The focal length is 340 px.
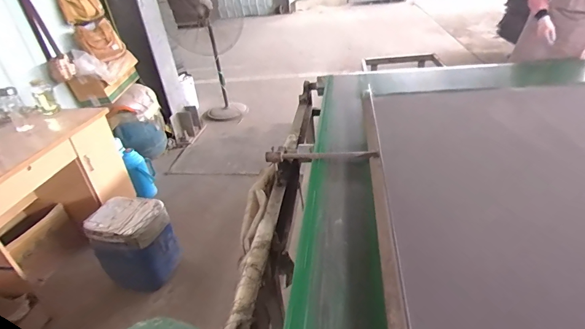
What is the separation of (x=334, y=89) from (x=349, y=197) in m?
0.908

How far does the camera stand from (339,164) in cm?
119.7

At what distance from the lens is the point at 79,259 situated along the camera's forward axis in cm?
178.2

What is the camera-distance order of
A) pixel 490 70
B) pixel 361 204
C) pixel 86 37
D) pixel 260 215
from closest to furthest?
pixel 361 204 → pixel 260 215 → pixel 490 70 → pixel 86 37

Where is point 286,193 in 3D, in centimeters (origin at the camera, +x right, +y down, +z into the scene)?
(-2.2, 11.0, 128.5)

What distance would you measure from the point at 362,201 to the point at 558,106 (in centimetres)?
108.7

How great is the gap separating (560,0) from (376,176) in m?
1.666

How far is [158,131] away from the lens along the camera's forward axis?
8.524 feet

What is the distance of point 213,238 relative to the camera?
1.898 m

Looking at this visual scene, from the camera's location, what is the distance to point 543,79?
6.509ft

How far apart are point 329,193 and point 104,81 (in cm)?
181.8

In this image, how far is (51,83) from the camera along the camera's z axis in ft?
6.348

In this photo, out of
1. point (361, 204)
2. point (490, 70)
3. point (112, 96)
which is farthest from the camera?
point (112, 96)

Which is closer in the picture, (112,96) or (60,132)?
(60,132)

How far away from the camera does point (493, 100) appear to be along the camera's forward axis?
5.198ft

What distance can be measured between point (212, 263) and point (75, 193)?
2.692ft

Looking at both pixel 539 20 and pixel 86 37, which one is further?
pixel 86 37

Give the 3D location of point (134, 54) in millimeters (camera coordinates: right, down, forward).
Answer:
(-1142, -796, 2467)

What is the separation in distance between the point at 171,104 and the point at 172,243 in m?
1.449

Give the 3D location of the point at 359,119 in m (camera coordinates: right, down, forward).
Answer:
(0.300, -0.199, 1.524)

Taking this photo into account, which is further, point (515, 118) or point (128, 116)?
point (128, 116)

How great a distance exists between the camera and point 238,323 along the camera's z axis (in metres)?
0.837

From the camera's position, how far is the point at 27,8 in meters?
1.920
